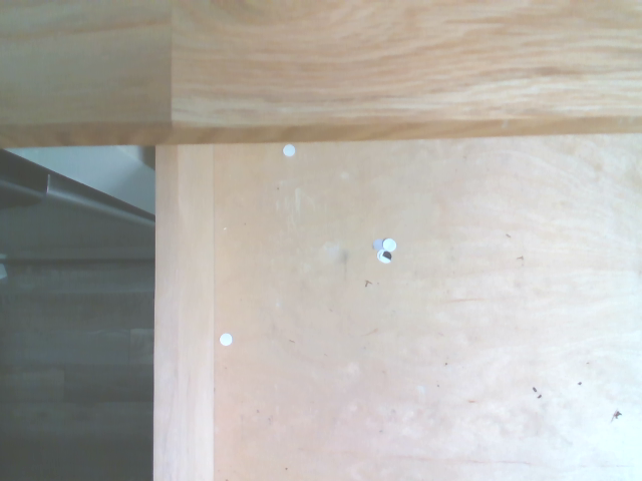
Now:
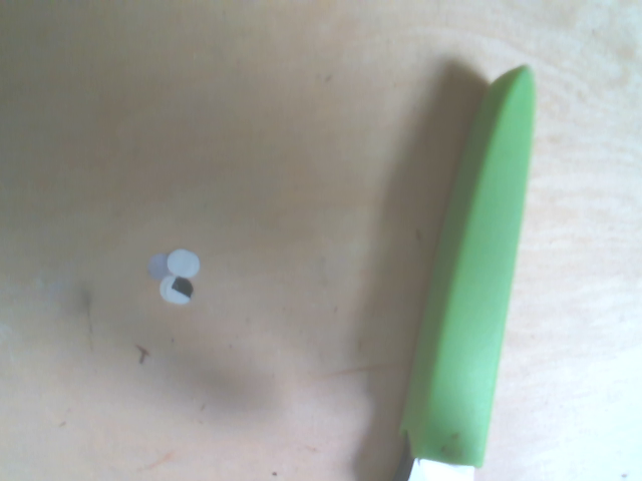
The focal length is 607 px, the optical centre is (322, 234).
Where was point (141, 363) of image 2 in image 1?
[366, 287]
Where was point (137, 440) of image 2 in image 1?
[362, 322]
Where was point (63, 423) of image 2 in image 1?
[329, 311]
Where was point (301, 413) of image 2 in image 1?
[437, 317]
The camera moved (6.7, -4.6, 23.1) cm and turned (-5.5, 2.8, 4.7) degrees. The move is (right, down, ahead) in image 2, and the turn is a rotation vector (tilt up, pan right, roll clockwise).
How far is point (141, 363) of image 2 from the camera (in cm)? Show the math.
Match in image 1: (366, 287)
Lens distortion: small
With the camera's turn undone = (366, 287) rotated by (5.5, -2.8, -4.7) degrees = (338, 226)
Parallax in x = 338 − 141 = 197 px
Pixels from centre = 338 − 322 = 16 px
Depth = (focal length × move right − pixels from centre × move ahead) ÷ parallax = (607 × 6.7 − 16 × 23.1) ÷ 197 = (4066.9 − 369.6) ÷ 197 = 3697.3 ÷ 197 = 18.8 cm
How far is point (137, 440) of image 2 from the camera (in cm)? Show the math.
Match in image 1: (362, 322)
Lens distortion: small
With the camera's turn undone = (362, 322) rotated by (5.5, -2.8, -4.7) degrees = (337, 261)
Parallax in x = 337 − 137 = 200 px
Pixels from centre = 337 − 322 = 15 px
Depth = (focal length × move right − pixels from centre × move ahead) ÷ parallax = (607 × 6.7 − 15 × 23.1) ÷ 200 = (4066.9 − 346.5) ÷ 200 = 3720.4 ÷ 200 = 18.6 cm
